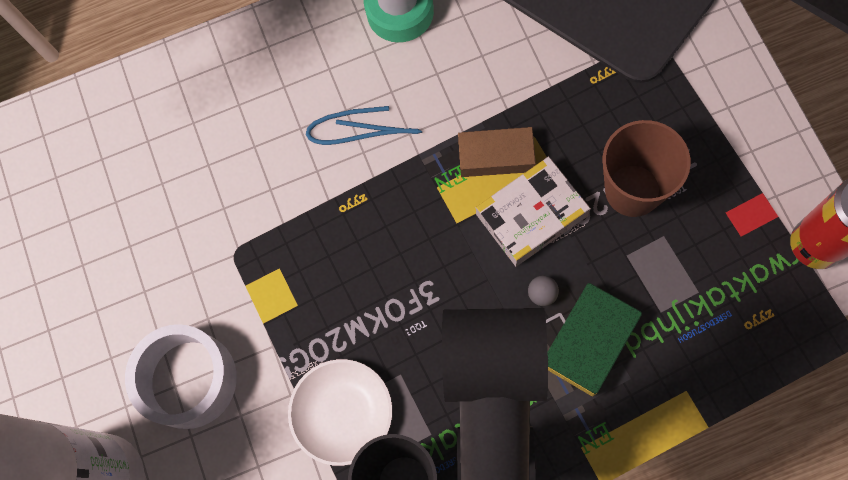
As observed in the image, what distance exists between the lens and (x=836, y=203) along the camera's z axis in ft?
2.658

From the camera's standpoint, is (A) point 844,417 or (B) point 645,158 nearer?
(B) point 645,158

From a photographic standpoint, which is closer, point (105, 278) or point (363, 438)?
point (363, 438)

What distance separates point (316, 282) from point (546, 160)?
0.262 meters

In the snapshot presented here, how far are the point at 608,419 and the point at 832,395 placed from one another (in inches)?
32.56

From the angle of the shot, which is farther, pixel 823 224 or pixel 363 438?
pixel 363 438

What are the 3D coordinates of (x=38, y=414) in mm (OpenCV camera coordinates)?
(-384, 174, 945)

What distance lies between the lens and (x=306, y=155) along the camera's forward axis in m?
1.000

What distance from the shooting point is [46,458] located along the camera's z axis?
723 mm

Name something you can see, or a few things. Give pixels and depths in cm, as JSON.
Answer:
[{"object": "box", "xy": [532, 211], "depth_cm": 93.6}, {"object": "ball", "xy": [543, 290], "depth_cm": 91.1}]

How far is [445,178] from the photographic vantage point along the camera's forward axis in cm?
98.0

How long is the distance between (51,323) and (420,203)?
0.397m

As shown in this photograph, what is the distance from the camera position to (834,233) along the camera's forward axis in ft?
2.729

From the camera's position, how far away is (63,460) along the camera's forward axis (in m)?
0.751

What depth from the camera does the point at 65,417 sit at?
37.11 inches

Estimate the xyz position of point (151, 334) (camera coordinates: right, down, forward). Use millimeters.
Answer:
(-261, 91, 910)

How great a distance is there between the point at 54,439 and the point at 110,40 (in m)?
1.249

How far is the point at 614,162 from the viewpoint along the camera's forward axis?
0.940m
